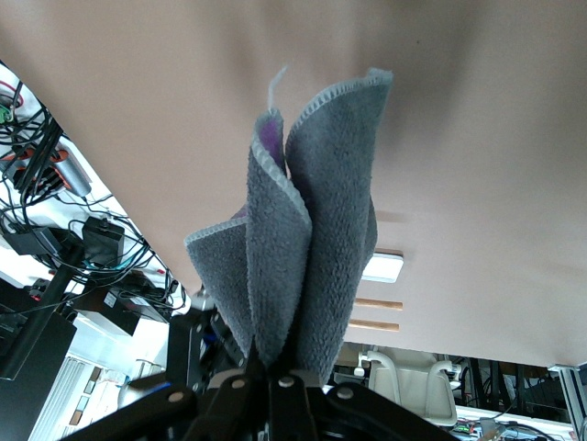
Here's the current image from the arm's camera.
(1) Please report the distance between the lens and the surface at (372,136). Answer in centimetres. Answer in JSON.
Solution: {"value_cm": 14.7}
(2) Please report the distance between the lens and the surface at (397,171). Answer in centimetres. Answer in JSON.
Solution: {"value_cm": 49.1}
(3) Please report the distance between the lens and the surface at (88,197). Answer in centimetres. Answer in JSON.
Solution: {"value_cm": 74.1}
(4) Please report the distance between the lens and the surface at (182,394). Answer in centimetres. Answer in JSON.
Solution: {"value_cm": 10.9}
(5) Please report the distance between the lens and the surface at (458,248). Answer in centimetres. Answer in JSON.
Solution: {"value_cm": 60.6}
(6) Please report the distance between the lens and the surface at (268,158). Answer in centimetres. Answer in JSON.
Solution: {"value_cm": 13.5}
